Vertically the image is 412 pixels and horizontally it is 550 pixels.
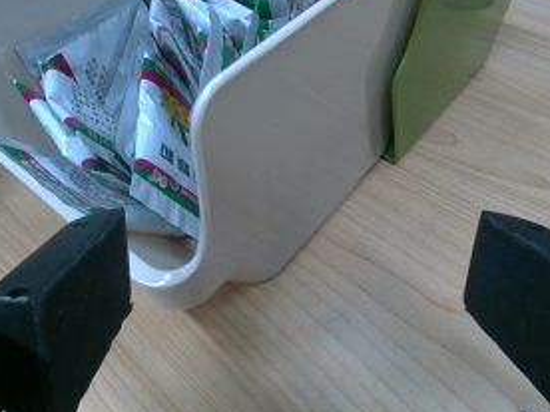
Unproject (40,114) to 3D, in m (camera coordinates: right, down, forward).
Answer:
(-0.087, -0.034, 0.157)

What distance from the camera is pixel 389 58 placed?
170 mm

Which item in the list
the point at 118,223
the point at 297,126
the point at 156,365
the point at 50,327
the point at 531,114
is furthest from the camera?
the point at 531,114

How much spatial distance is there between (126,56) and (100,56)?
0.038 meters

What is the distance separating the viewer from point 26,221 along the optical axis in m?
0.211

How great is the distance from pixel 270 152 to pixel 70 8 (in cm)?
13.0

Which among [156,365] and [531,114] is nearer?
[156,365]

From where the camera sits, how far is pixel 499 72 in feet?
0.938

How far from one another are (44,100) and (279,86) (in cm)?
10.4

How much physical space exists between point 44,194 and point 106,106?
4.0 cm

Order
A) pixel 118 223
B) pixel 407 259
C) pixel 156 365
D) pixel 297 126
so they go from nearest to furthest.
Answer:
pixel 118 223 < pixel 297 126 < pixel 156 365 < pixel 407 259

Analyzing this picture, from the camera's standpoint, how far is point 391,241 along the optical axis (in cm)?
20.2

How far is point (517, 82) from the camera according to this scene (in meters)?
0.279

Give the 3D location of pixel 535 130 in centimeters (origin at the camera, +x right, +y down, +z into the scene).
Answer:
(14.5, -4.2, 25.0)

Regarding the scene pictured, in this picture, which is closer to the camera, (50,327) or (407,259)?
(50,327)

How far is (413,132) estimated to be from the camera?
0.228m

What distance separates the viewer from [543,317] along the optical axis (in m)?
0.077

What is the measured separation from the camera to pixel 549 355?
76 millimetres

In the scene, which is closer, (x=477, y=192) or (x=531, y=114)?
(x=477, y=192)

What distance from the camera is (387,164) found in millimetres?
235

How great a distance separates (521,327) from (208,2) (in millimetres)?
183

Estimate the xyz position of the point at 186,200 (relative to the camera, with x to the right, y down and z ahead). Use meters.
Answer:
(-0.033, -0.002, 0.157)

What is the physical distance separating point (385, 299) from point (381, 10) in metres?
0.111
